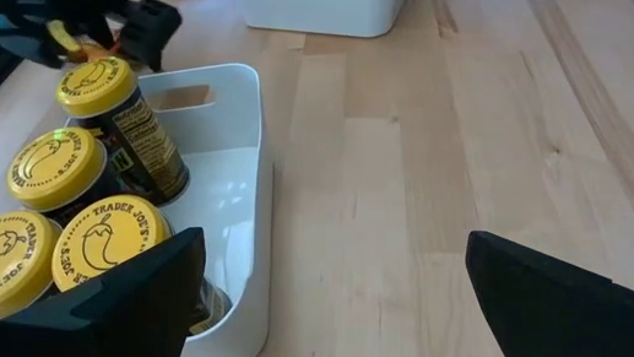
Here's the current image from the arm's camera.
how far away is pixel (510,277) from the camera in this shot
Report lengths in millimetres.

89 millimetres

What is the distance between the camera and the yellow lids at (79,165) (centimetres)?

19.0 centimetres

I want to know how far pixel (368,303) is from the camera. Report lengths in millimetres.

247 millimetres

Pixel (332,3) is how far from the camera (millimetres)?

404 millimetres

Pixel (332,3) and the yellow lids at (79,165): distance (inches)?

12.0 inches

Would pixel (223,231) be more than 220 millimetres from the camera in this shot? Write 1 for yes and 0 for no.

1

